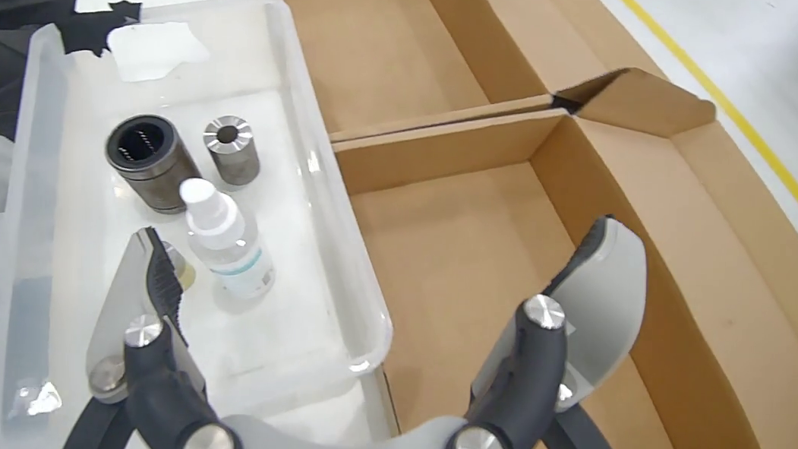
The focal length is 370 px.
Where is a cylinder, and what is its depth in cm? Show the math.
Location: (138, 137)
Endpoints: (130, 186), (181, 140)
Size in the image = sqrt((181 - 130)^2 + (186 - 140)^2) = 69 px
Actual size ≈ 5.0 cm
Distance = focal length * actual size / size in the image = 370 * 5.0 / 69 = 26.8 cm
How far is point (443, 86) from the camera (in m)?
0.402
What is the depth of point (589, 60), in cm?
44.0
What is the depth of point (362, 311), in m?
0.199
